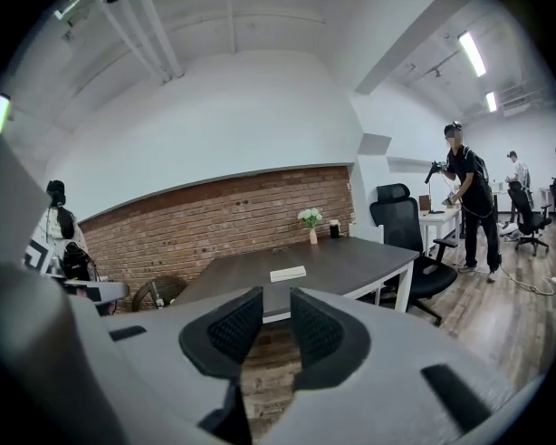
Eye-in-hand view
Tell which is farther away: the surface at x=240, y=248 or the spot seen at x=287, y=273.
the surface at x=240, y=248
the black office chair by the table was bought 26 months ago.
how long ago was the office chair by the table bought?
26 months ago
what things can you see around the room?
a dark table, flowers in a vase, a flat white object, office chairs, people, a brick wall
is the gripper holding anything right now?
no, there's nothing between its black fingers.
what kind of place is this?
an office or workspace with a wood-look floor
